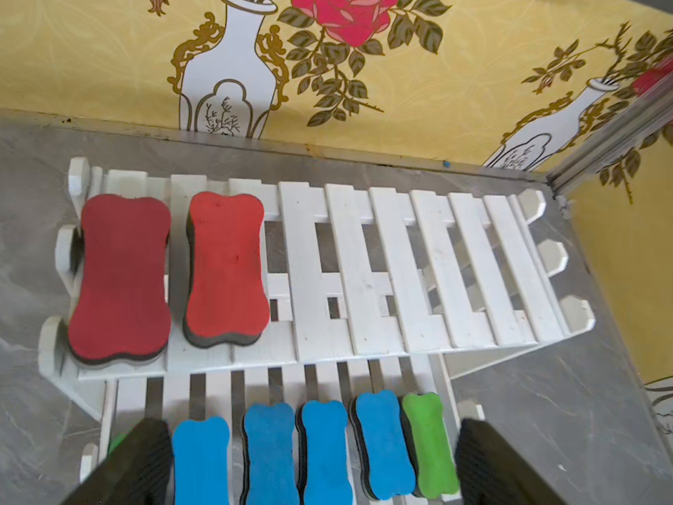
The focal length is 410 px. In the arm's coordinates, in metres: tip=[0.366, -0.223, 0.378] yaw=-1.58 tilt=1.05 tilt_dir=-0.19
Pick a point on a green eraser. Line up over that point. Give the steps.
Green eraser: at (431, 455)
Where the gripper would land: (210, 470)
Error right in the image ≈ 0.172 m
Error up in the image ≈ 0.010 m
Image right, in the arm's axes = (cos(yaw), sin(yaw)) = (cos(-1.58), sin(-1.58)) = (-0.009, -1.000)
Image up, in the arm's axes = (-sin(yaw), cos(yaw)) = (1.000, -0.009)
Move = error right × image right + error up × image up = 0.172 × (-0.009, -1.000) + 0.010 × (1.000, -0.009) = (0.008, -0.172) m
Target = tip + move = (0.366, -0.223) + (0.008, -0.172) = (0.374, -0.395) m
Length of the move = √(0.008² + (-0.172)²) = 0.172 m
Lined up already (within 0.02 m)? 0.172 ≥ 0.02, so no
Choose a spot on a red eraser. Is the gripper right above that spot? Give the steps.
Red eraser: at (120, 323)
Where the gripper would land: (210, 470)
Error right in the image ≈ -0.056 m
Error up in the image ≈ 0.045 m
Image right, in the arm's axes = (cos(yaw), sin(yaw)) = (cos(-1.58), sin(-1.58)) = (-0.009, -1.000)
Image up, in the arm's axes = (-sin(yaw), cos(yaw)) = (1.000, -0.009)
Move = error right × image right + error up × image up = -0.056 × (-0.009, -1.000) + 0.045 × (1.000, -0.009) = (0.046, 0.056) m
Target = tip + move = (0.366, -0.223) + (0.046, 0.056) = (0.412, -0.167) m
Length of the move = √(0.046² + 0.056²) = 0.072 m
Lined up (within 0.02 m)? 0.072 ≥ 0.02, so no
